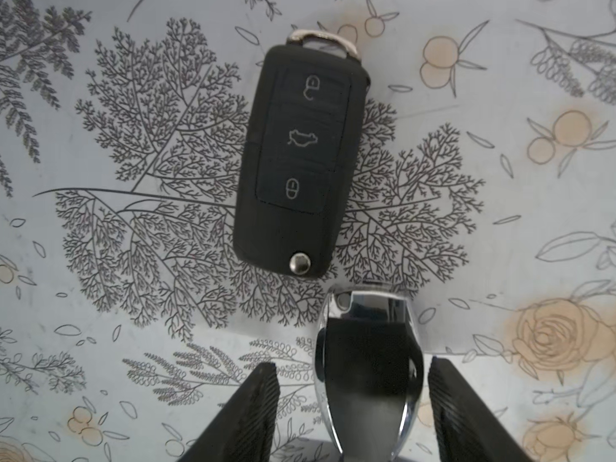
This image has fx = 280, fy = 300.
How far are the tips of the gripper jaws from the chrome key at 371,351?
approximately 0.018 m
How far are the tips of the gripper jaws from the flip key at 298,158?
approximately 0.068 m
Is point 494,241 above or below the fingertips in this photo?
above
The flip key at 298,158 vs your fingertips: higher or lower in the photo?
higher
